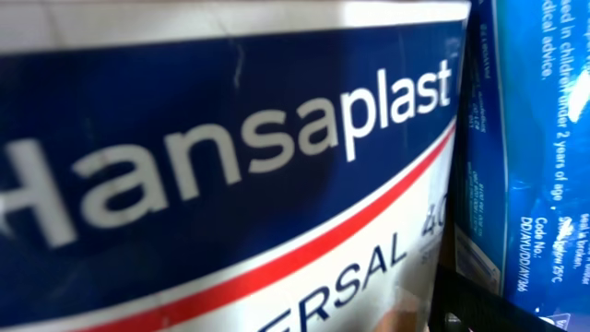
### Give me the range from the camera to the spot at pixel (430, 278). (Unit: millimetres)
79 millimetres

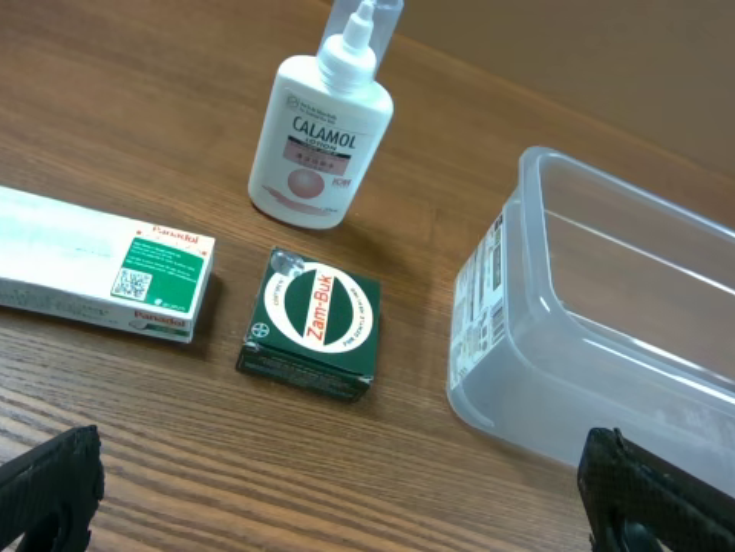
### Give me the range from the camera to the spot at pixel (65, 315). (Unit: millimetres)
212 millimetres

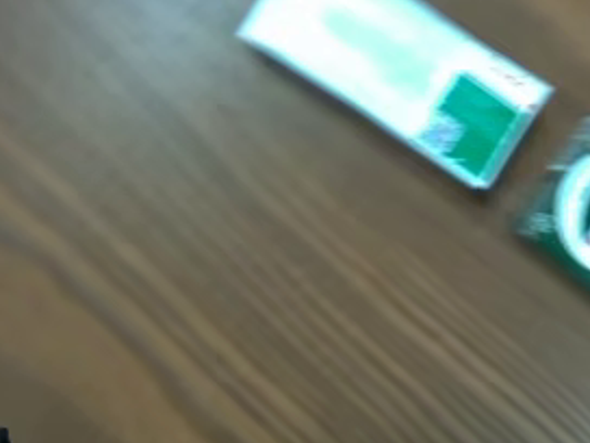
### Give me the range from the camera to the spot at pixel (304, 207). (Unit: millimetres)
319 millimetres

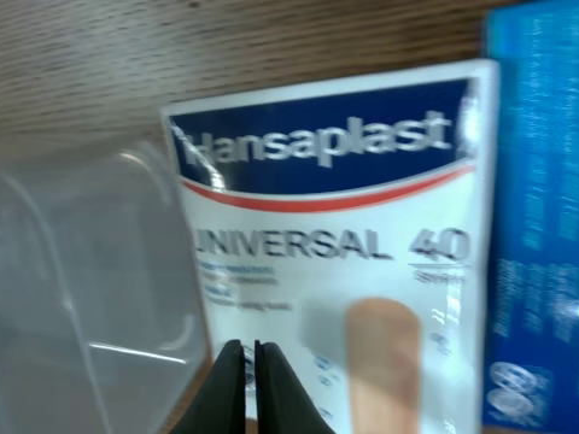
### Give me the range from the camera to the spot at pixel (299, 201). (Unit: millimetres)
95 millimetres

